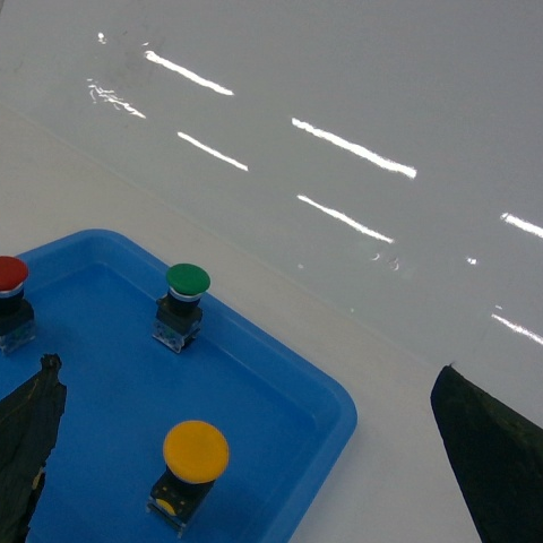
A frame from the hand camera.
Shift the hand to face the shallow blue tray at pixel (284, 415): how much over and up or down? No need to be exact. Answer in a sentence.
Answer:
It needs 0.05 metres right and 0.22 metres down.
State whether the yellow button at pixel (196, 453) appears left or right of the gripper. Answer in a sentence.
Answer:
I'd say left.
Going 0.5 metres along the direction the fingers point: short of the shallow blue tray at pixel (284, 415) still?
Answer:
nope
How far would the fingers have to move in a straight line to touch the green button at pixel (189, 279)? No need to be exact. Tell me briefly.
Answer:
0.28 metres from the fingertips.
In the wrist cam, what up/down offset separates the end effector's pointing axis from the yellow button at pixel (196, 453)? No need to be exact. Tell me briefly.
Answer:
About 0.14 metres down.
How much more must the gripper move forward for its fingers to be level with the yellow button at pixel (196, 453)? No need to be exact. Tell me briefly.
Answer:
0.10 metres forward.
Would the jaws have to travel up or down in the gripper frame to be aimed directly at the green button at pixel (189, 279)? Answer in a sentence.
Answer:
The gripper should go down.
